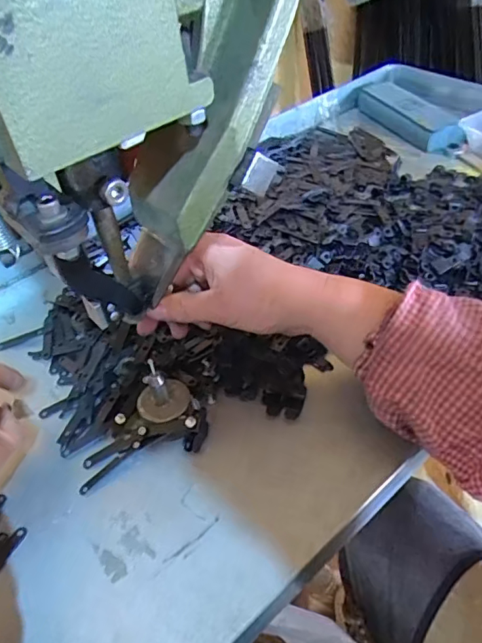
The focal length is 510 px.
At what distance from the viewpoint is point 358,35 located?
153.6cm

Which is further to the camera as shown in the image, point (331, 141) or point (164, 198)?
point (331, 141)

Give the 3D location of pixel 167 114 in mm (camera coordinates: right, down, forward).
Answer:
(-32, -90, 220)

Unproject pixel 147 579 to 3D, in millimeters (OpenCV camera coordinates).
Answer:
(-57, 158, 311)

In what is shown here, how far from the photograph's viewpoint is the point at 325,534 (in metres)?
0.32

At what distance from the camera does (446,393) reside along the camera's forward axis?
324 mm

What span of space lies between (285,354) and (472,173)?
0.35m

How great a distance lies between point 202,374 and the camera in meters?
0.41

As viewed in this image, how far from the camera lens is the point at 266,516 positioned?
33.6 cm

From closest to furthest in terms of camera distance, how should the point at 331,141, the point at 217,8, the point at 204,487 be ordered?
1. the point at 217,8
2. the point at 204,487
3. the point at 331,141

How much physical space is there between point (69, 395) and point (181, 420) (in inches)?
4.23

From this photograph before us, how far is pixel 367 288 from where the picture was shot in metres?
0.35

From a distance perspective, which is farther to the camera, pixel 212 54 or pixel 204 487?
pixel 204 487

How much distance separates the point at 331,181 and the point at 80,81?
0.43m

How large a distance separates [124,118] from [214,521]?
25.1 cm

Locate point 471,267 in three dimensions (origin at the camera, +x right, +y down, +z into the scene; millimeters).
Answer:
(209, -49, 462)

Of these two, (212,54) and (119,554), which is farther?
(119,554)

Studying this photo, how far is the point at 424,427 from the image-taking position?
12.76 inches

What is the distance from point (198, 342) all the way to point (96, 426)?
10.6 centimetres

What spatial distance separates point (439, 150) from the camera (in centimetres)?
64.6

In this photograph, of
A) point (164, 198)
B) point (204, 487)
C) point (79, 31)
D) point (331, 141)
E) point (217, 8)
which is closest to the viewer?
point (79, 31)

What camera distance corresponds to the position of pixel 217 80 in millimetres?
249

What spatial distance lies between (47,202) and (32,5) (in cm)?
7.8
